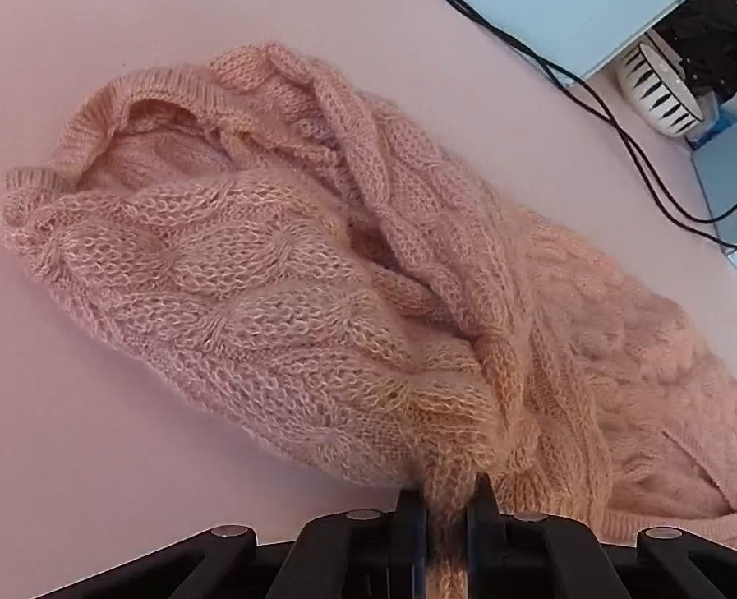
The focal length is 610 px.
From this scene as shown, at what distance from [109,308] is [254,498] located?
2.64 inches

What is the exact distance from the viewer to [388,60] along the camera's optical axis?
0.334 m

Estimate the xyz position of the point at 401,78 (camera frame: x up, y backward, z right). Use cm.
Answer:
(12.5, -33.2, 1.6)

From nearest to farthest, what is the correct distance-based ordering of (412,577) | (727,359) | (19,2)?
(412,577) < (19,2) < (727,359)

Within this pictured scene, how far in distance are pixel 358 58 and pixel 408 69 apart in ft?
0.125

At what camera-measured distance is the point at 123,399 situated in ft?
0.526

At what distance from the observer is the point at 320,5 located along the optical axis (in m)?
0.325

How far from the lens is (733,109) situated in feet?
2.152

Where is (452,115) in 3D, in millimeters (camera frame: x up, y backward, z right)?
(107, -343, 46)

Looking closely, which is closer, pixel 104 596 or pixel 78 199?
pixel 104 596

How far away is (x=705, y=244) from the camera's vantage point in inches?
20.21

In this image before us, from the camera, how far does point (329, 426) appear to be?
0.453 ft

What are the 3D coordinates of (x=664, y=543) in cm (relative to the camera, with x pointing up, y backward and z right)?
(-3.9, -8.4, 4.7)

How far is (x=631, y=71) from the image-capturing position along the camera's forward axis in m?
0.567

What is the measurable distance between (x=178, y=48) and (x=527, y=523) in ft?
0.762

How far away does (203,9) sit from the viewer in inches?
10.41

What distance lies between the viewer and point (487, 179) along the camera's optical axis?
329mm

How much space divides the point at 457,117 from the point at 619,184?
0.176 meters

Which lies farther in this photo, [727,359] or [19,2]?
[727,359]

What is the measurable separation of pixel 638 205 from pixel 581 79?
116 millimetres

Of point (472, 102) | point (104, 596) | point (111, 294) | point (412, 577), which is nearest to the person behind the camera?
point (104, 596)

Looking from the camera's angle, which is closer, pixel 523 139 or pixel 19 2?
pixel 19 2

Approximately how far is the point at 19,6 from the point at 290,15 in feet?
0.481
